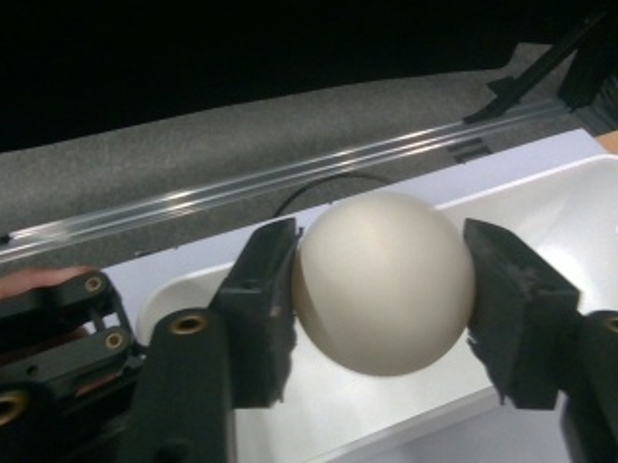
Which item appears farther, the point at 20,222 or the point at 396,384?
the point at 20,222

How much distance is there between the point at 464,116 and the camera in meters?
1.307

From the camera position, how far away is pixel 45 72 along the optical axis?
1.001 metres

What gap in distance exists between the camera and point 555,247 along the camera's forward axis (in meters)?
0.288

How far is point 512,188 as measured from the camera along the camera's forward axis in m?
0.222

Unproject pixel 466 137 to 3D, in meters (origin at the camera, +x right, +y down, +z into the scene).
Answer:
(0.487, -0.289, 1.264)

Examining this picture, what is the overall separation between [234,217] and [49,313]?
3.457 feet

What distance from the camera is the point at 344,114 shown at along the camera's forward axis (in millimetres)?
1348

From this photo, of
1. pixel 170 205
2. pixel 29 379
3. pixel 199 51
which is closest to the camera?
pixel 29 379

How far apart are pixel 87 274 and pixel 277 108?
4.274 feet

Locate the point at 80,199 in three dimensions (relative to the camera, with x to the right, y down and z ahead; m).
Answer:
(-0.647, -0.091, 1.234)

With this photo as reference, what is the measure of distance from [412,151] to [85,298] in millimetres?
1207

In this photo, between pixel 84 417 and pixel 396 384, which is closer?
pixel 84 417

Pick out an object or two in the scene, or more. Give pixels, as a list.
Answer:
- ball (383, 280)

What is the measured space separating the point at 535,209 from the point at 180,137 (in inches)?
49.05

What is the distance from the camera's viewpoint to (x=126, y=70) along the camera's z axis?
40.97 inches

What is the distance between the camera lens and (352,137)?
4.245ft

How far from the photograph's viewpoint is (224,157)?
1287mm
